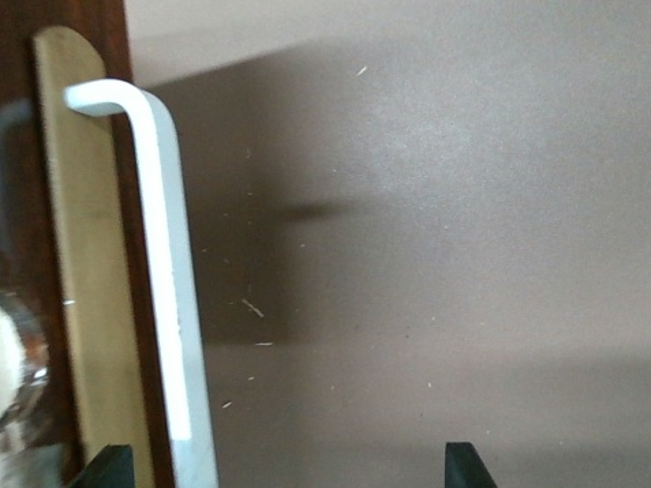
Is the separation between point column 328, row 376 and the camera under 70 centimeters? yes
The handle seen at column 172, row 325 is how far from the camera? The camera is 15.7 centimeters from the handle seen at column 172, row 325.
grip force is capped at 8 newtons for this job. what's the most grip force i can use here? you can use up to 8 newtons.
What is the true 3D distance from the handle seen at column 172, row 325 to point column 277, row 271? roughly 15.7 centimeters
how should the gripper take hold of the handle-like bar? close the fingers around the long straight part, keeping clear of the bent end.
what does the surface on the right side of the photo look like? it's a plain, greyish-brown surface with small bits of debris scattered on it.
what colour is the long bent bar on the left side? white
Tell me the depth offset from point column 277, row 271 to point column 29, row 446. Depth difference is -17.3 centimeters.
